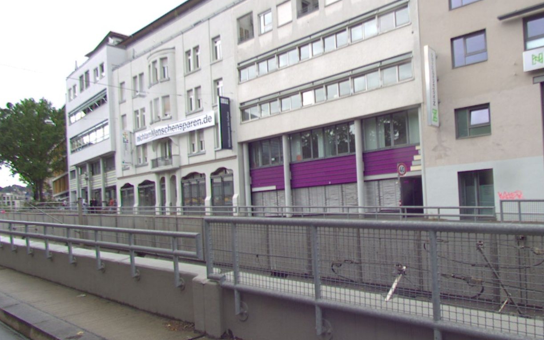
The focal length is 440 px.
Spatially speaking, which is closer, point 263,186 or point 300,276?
point 300,276

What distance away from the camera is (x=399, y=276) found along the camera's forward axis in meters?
11.7

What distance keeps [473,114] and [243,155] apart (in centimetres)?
1812

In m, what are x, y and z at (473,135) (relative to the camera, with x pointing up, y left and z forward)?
(1.71, -10.36, 22.01)

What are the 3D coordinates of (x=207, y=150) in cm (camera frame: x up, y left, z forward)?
(158, 525, 3805)

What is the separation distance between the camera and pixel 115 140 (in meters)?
50.2

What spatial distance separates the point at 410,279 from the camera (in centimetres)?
1145

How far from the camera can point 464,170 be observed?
2204cm

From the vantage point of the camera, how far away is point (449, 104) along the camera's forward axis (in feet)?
74.8

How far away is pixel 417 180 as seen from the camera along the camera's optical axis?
1144 inches

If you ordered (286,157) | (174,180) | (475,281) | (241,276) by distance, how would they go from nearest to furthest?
(475,281), (241,276), (286,157), (174,180)

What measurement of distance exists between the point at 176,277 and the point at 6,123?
69658 mm

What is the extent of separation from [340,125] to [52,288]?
2329 centimetres

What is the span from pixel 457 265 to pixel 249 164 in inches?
1022

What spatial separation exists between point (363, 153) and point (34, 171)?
67.1 meters

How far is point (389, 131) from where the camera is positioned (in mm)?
31704

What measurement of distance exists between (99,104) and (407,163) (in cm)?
3903

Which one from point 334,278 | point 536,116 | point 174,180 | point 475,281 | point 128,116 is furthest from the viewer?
point 128,116

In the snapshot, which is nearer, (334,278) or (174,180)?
(334,278)

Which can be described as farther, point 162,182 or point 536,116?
point 162,182

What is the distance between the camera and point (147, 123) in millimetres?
45406

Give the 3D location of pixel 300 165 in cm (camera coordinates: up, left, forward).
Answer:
(30, -203, 3150)

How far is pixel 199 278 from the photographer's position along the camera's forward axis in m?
18.8
